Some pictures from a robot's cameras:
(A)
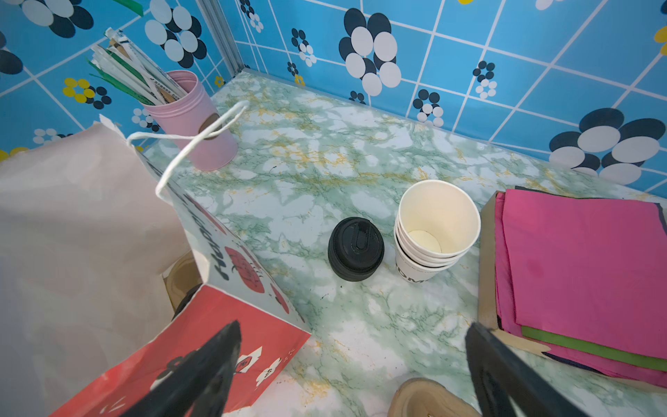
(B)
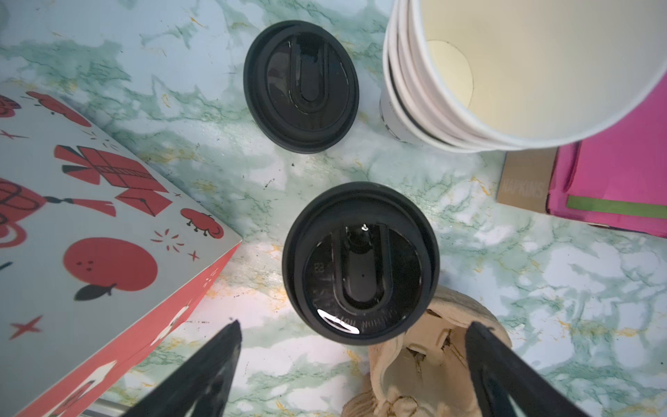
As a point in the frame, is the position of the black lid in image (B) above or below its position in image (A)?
above

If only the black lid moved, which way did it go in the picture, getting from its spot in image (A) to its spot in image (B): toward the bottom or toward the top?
toward the top

